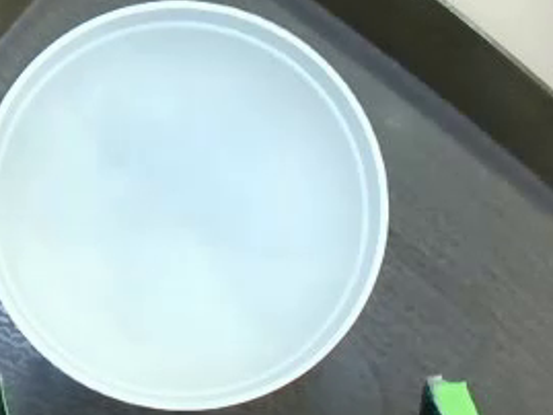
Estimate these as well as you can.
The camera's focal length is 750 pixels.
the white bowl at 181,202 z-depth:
24.3 cm
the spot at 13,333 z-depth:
23.2 cm
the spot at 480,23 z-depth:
29.5 cm
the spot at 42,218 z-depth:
21.4 cm
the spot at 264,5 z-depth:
27.1 cm
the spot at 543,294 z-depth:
27.8 cm
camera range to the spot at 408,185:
27.2 cm
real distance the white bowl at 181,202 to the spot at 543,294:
14.5 cm
